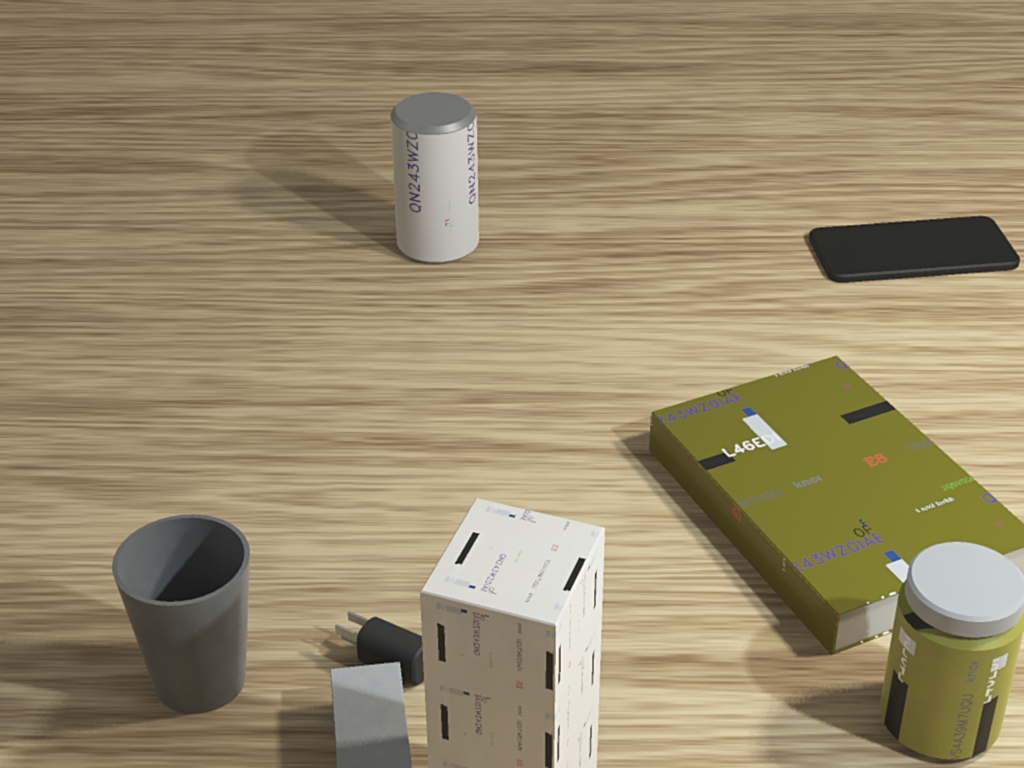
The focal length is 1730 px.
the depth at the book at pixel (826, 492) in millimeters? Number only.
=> 1094
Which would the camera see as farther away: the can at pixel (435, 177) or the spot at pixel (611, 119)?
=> spot at pixel (611, 119)
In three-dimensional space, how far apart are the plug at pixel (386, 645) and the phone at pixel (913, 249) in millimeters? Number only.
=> 603
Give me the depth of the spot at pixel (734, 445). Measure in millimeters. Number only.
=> 1133
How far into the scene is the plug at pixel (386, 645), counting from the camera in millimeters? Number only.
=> 996
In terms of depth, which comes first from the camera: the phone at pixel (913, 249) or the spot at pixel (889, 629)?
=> spot at pixel (889, 629)
